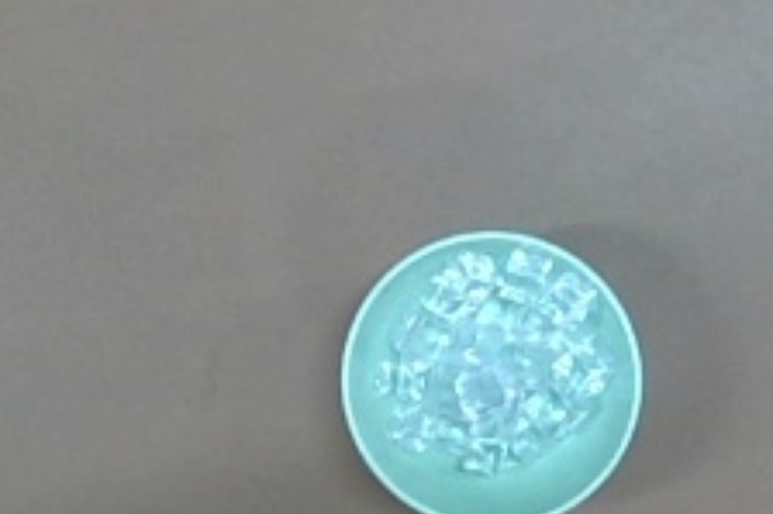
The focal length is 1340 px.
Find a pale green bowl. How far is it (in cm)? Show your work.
Pixel: (536, 491)
Endpoints: (343, 381), (640, 381)
Apparent size = 640 − 343 = 297 px
True size ≈ 13.5 cm
Depth = focal length × true size / apparent size = 1340 × 13.5 / 297 = 60.9 cm
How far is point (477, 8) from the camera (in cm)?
63.5
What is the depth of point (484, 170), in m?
0.641
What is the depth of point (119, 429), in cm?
65.8
